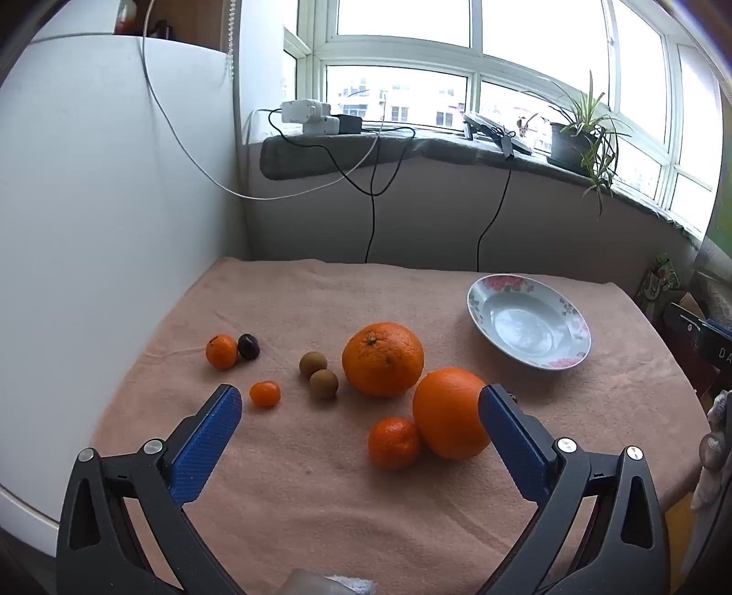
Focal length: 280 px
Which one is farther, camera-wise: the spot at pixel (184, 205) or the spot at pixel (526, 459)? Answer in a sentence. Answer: As for the spot at pixel (184, 205) and the spot at pixel (526, 459), the farther away is the spot at pixel (184, 205).
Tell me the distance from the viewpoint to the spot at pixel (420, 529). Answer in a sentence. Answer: From the lens, the spot at pixel (420, 529) is about 14.8 cm away.
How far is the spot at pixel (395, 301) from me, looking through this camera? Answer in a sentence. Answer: The spot at pixel (395, 301) is at a depth of 36.3 cm.
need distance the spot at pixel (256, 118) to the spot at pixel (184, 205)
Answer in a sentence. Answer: A straight line from the spot at pixel (256, 118) to the spot at pixel (184, 205) would be 28.9 cm long.
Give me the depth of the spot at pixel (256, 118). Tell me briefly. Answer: The spot at pixel (256, 118) sits 47.1 cm from the camera.
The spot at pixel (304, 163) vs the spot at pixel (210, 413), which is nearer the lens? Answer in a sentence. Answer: Looking at the spot at pixel (304, 163) and the spot at pixel (210, 413), the camera sits closer to the spot at pixel (210, 413).
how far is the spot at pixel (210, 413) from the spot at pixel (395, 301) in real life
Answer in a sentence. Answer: The vector from the spot at pixel (395, 301) to the spot at pixel (210, 413) has a length of 29.9 cm.
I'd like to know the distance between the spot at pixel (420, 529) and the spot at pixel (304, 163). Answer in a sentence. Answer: The estimated distance from the spot at pixel (304, 163) to the spot at pixel (420, 529) is 55.2 cm.
